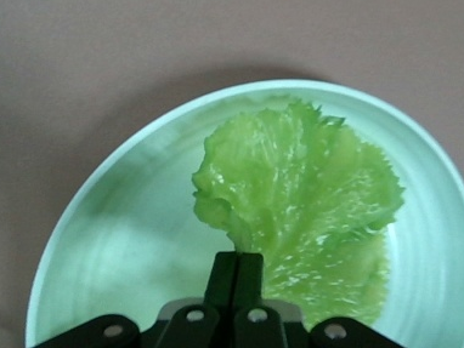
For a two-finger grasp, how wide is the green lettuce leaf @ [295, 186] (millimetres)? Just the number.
54
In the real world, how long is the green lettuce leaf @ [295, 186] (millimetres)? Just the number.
85
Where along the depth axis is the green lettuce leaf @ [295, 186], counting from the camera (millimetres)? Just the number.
157
